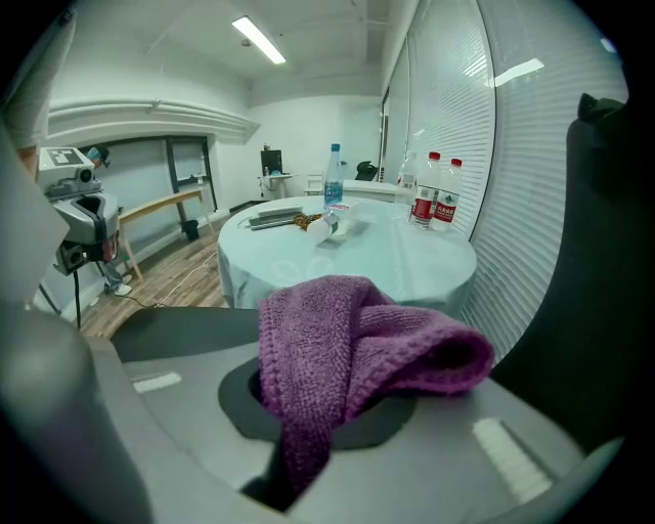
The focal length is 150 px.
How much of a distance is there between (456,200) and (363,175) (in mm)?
2027

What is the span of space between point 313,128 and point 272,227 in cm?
374.6

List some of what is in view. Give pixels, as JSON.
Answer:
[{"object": "cloth", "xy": [348, 347]}]

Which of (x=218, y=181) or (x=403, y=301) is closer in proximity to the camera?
(x=403, y=301)

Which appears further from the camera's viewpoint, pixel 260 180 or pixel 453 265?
pixel 260 180

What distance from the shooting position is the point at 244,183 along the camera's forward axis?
378.2 centimetres

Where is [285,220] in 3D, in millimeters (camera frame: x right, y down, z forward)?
(-104, -97, 416)

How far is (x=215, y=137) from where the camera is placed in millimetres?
2498

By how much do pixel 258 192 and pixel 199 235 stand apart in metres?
2.212

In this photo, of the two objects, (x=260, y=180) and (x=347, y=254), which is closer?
(x=347, y=254)

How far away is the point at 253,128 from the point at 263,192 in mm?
1740

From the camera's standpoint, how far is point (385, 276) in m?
0.222

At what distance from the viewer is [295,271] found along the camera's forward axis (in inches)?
9.11

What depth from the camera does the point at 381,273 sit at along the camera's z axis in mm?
229

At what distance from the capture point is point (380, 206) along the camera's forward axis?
2.204ft

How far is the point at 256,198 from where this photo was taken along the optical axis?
13.298 feet

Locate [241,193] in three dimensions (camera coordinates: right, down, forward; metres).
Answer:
(-2.221, -1.680, 3.770)

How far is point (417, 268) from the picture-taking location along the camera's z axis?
0.788 feet
